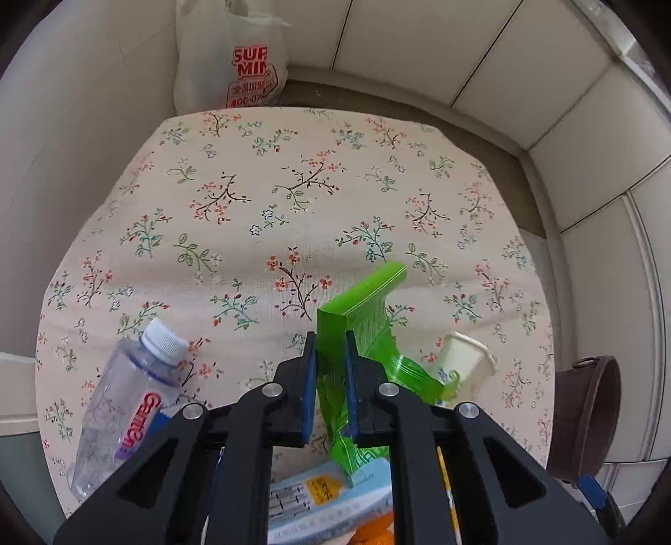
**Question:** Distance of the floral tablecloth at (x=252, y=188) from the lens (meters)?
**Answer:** 0.222 m

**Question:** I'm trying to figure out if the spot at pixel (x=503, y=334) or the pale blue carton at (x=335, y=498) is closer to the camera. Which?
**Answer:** the pale blue carton at (x=335, y=498)

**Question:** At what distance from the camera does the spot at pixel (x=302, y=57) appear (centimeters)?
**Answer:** 55.4 cm

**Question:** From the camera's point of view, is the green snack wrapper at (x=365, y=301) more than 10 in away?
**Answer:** no

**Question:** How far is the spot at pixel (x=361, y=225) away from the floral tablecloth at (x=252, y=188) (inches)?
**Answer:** 4.2 in

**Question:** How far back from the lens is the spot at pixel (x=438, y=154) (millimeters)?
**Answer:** 292 mm

